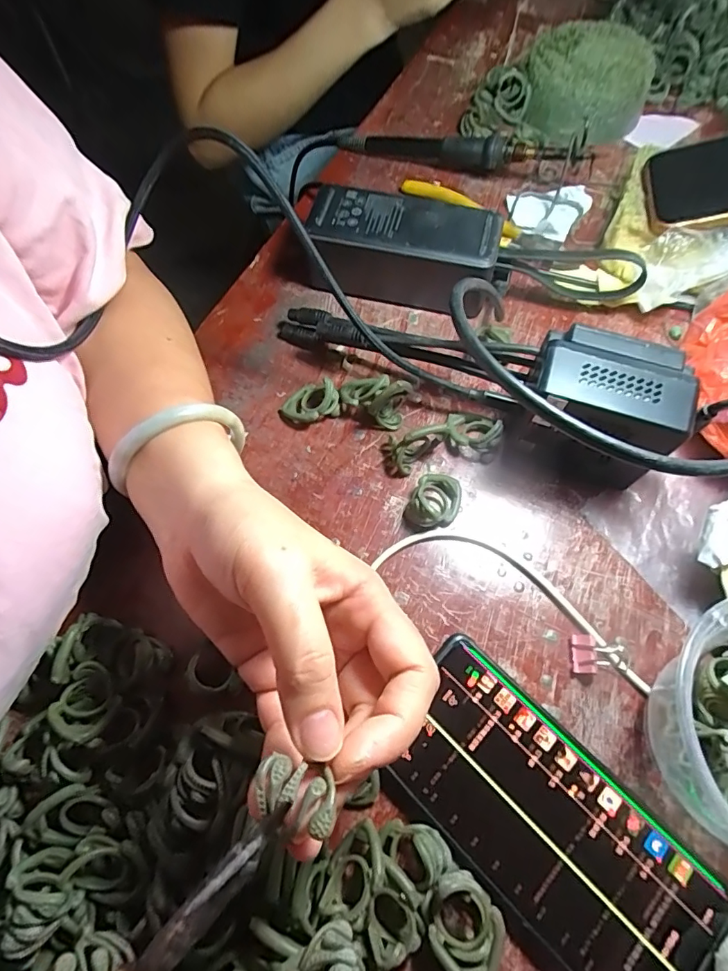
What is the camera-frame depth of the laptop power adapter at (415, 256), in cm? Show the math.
Edge pixels: (305, 228), (496, 264)
Real span across the view ~ 13.7 cm
Apparent span = sqrt((496 - 305)**2 + (264 - 228)**2) = 194 px
Focal length ~ 490 px
Depth = focal length * real span / apparent span = 490 * 13.7 / 194 = 34.6 cm
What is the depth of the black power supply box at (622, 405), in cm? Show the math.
Edge pixels: (527, 383), (698, 383)
Real span across the view ~ 9.7 cm
Apparent span = 698 - 527 = 171 px
Depth = focal length * real span / apparent span = 490 * 9.7 / 171 = 27.8 cm
